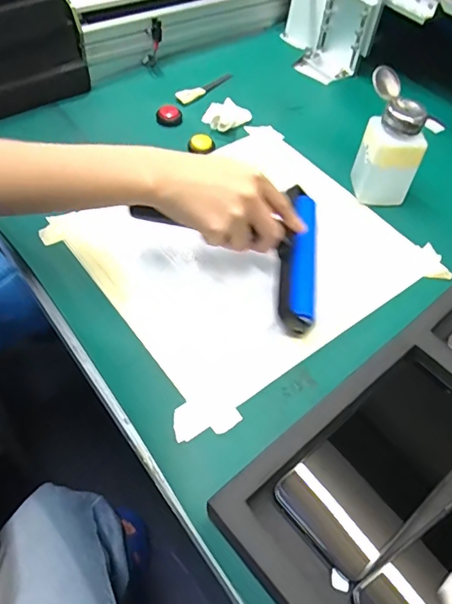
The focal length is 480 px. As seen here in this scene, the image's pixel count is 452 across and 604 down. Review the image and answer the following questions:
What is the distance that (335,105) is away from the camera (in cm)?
63.4

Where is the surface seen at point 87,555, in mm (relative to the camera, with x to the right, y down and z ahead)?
(-141, 257, 493)

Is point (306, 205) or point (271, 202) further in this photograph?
point (306, 205)

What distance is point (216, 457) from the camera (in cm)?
35.8

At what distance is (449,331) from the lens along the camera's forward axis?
16.64 inches

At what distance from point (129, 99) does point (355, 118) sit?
0.984ft

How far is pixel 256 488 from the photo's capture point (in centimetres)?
31.2

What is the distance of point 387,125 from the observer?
1.582 ft

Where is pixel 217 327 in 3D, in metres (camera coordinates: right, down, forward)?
(-0.009, 0.026, 0.479)

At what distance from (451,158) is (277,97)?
9.23 inches

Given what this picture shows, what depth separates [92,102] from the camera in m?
0.63

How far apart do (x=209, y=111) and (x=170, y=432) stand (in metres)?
0.41

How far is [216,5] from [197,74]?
0.09m

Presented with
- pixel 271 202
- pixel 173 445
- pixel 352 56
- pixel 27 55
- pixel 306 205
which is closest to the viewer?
pixel 173 445

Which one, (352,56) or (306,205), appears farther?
(352,56)

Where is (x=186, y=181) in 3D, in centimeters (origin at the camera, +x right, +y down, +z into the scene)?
(-3.1, -9.4, 37.8)

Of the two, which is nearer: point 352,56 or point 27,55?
point 27,55

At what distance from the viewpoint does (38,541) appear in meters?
0.48

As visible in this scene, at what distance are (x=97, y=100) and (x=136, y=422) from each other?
17.78 inches

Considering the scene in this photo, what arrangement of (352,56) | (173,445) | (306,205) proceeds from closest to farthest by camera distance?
(173,445), (306,205), (352,56)

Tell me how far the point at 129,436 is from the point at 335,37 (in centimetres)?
61.9

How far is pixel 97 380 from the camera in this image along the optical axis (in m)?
0.40

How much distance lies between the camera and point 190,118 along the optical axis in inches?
23.81
